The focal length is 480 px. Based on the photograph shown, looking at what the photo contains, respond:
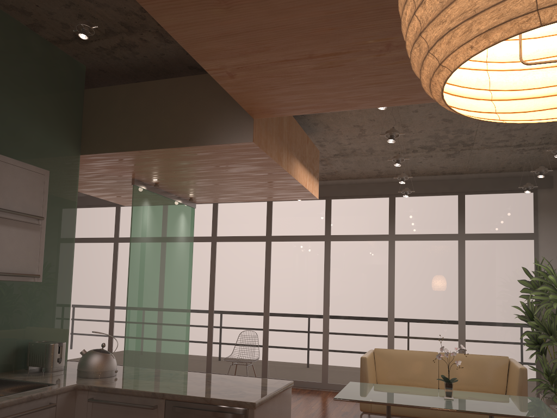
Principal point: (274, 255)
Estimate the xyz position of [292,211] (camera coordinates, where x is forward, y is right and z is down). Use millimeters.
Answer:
(8062, 301, -742)

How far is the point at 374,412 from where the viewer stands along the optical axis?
5.58m

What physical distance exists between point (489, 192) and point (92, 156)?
562 centimetres

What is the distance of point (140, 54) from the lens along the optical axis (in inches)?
153

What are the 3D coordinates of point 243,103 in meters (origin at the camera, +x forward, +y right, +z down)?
(3.30, -0.21, -1.04)

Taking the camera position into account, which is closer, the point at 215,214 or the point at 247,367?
the point at 247,367

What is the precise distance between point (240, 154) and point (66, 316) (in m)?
1.93

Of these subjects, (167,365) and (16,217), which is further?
(167,365)

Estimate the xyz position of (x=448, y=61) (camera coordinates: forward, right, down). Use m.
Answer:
(0.56, 0.20, -0.23)

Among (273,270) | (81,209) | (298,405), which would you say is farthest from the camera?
(81,209)

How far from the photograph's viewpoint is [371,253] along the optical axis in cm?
760

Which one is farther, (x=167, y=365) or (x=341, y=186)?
(x=341, y=186)

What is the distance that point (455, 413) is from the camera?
17.4 ft

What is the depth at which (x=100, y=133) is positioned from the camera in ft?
13.2

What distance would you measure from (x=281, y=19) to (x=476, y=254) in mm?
5772

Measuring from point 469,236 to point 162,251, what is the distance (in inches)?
179

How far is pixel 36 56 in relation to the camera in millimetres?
3603

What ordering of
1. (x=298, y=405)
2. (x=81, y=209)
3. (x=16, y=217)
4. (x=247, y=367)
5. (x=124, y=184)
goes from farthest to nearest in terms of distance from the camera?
(x=81, y=209)
(x=247, y=367)
(x=298, y=405)
(x=124, y=184)
(x=16, y=217)

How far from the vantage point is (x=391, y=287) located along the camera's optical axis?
7448 millimetres

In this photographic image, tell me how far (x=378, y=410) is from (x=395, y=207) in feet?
10.8

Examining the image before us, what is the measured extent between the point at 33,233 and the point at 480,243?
610 centimetres

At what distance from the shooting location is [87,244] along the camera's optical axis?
9.31 m

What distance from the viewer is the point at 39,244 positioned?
10.3 ft
